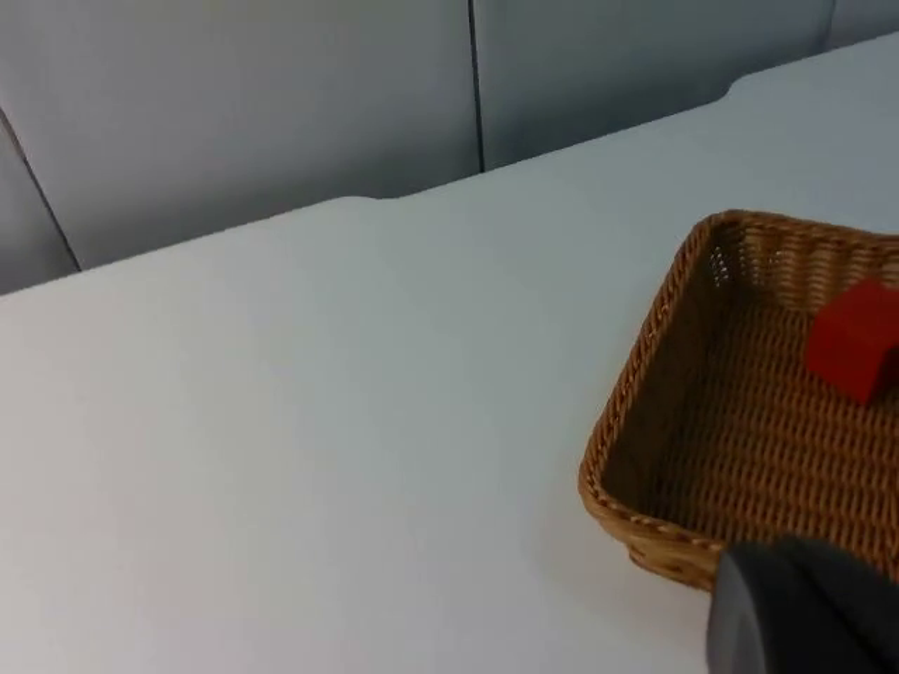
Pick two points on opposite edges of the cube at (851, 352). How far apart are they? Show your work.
Physical size ≈ 7.2 cm
Opposite edges: (851, 287), (851, 399)
Size in the image = 399 - 287 = 112 px
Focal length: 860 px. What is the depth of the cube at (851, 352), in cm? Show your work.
Distance from the camera = focal length × physical size / size in the image = 860 × 7.2 / 112 = 55.3 cm
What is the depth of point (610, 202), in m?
0.754
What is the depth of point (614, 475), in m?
0.482
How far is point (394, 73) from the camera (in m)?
0.780
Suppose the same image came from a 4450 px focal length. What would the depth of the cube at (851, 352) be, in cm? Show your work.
Distance from the camera = focal length × physical size / size in the image = 4450 × 7.2 / 112 = 286.1 cm
